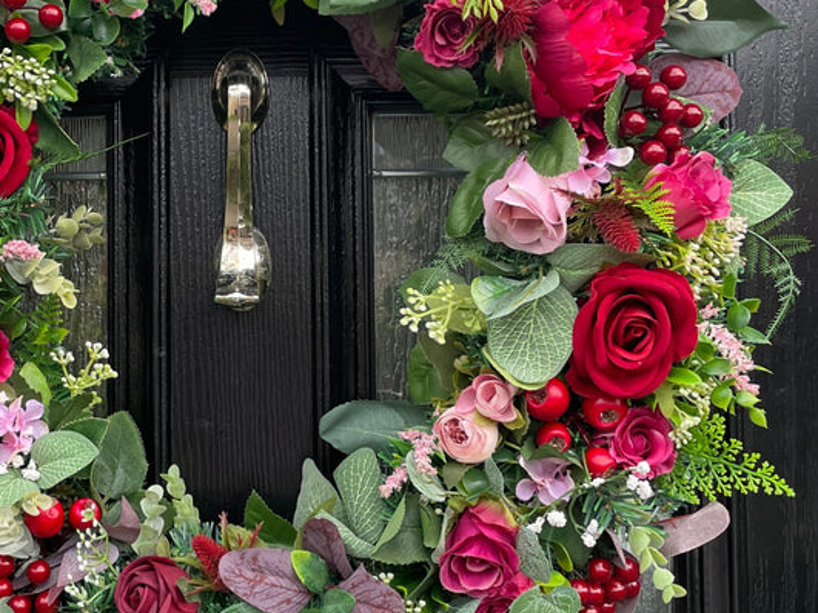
Operator: Let's figure out how wide the red berry cluster at 660,114 is. I need it in mm. Digits only.
Robot: 46
Operator: Please tell me the depth of the green leaf at 721,22 as seen from the camera. I need it in mm. Digits only.
Robot: 783
Operator: The red berry cluster at 660,114 — depth? I need it in mm. Digits only.
Robot: 760
